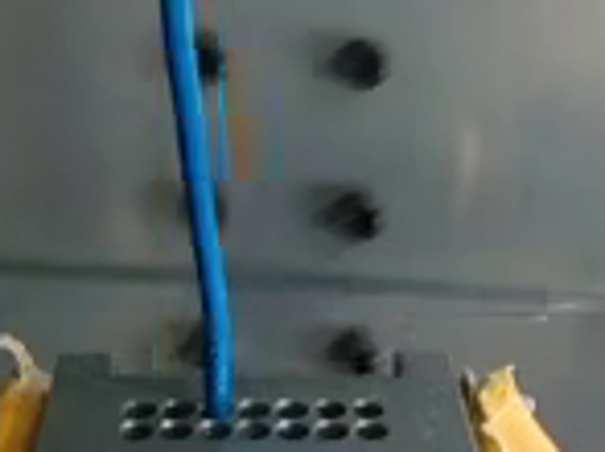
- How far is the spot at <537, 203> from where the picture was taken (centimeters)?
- Close to 24.1 centimeters.
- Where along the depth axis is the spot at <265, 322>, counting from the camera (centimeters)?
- 25.1 centimeters, roughly.
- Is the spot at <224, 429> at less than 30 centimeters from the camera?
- Yes.
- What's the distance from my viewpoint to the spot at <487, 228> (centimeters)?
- The spot at <487, 228> sits about 24.3 centimeters away.
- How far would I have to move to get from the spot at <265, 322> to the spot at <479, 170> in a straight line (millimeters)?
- Around 52 millimeters.
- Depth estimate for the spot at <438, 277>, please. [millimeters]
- Depth: 246 millimeters.
